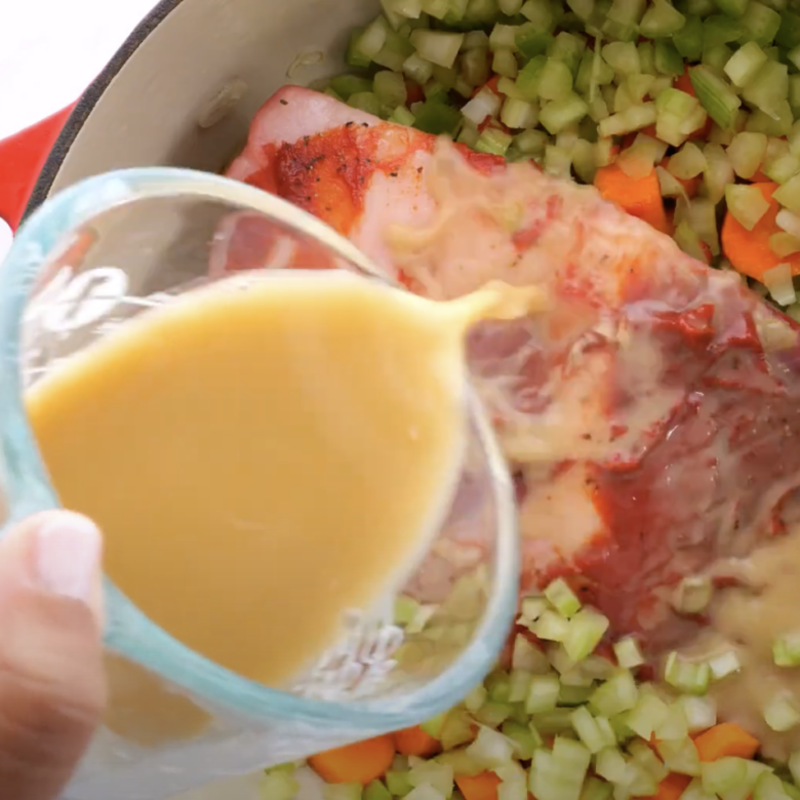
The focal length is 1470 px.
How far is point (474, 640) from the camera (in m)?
0.273
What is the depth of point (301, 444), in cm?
27.3
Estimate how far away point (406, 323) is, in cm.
28.5
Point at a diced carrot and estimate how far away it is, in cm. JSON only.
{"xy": [355, 761], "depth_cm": 34.3}
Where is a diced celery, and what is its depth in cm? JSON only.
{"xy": [715, 95], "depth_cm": 35.1}
